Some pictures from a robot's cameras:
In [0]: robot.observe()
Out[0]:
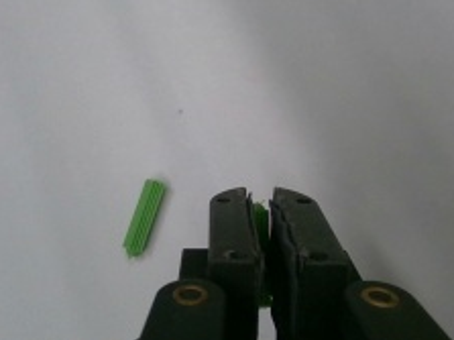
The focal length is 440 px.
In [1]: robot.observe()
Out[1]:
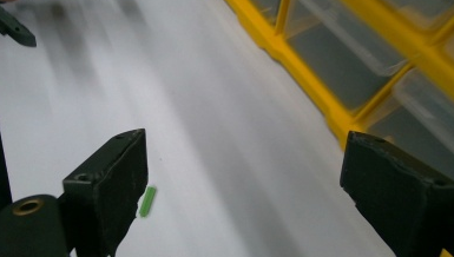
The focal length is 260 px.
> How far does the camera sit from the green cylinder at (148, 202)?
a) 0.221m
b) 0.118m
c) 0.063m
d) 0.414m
a
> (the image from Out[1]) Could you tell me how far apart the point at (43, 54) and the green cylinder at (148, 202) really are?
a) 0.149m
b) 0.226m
b
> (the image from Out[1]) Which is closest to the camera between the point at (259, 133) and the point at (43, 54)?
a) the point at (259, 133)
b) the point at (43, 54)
a
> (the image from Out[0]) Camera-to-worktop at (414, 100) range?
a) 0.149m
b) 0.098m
a
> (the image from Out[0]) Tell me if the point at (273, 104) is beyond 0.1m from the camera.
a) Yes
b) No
a
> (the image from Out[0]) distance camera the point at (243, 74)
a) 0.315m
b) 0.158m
b
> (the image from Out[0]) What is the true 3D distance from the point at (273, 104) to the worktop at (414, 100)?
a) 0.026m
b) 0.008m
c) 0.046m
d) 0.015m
c
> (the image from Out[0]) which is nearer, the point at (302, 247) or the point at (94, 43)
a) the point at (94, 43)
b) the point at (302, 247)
b
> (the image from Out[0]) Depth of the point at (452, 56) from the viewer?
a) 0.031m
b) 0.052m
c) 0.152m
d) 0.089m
c
